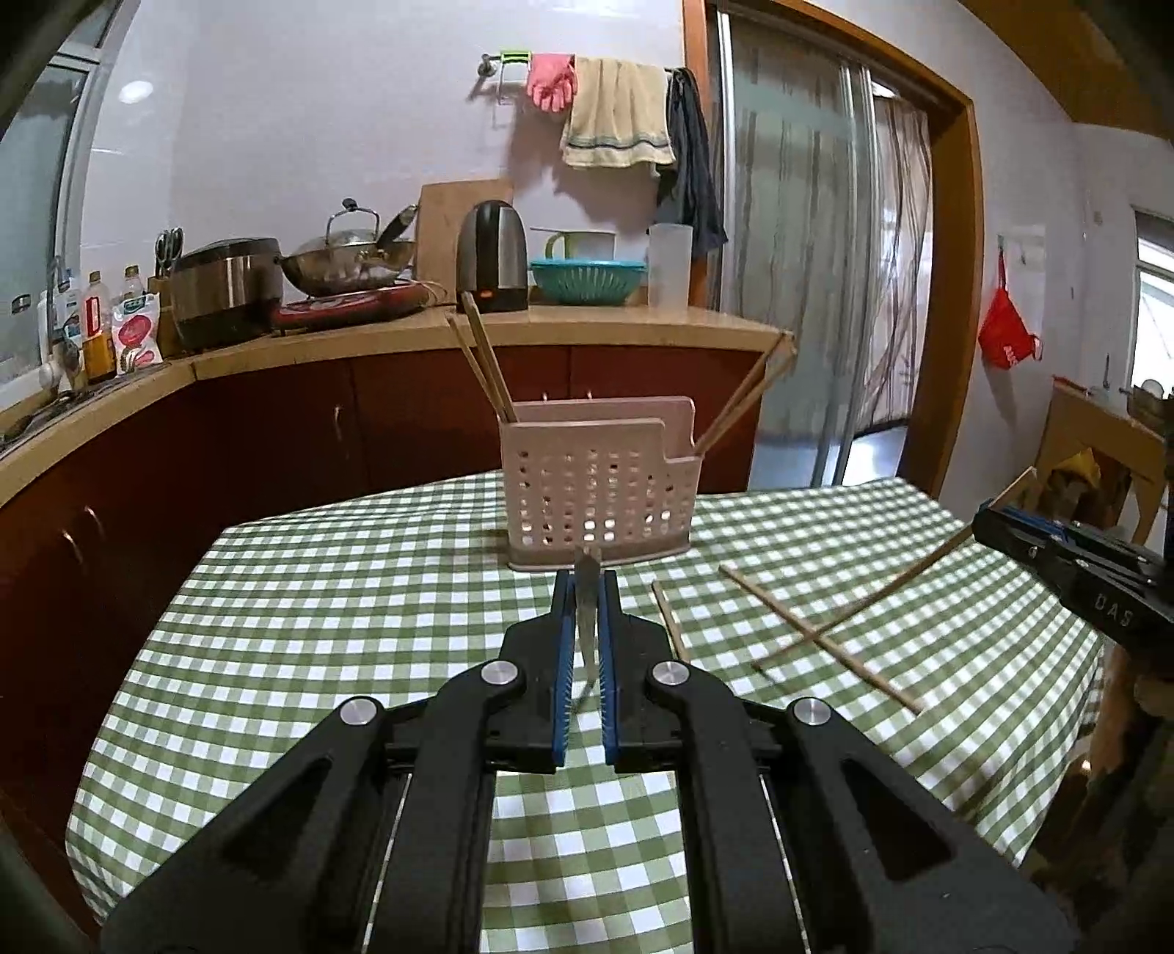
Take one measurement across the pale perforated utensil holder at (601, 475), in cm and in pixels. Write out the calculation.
Physical span ≈ 17.9 cm
Opposite edges: (505, 488), (698, 474)
Span in the image = √((698 - 505)² + (488 - 474)²) = 194 px
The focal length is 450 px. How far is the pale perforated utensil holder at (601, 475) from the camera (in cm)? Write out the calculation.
Distance = focal length · physical span / span in the image = 450 · 17.9 / 194 = 41.5 cm
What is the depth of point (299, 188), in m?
0.929
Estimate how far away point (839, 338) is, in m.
1.613
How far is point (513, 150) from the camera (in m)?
1.012
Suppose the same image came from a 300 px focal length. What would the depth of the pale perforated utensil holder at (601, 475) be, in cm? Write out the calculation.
Distance = focal length · physical span / span in the image = 300 · 17.9 / 194 = 27.7 cm
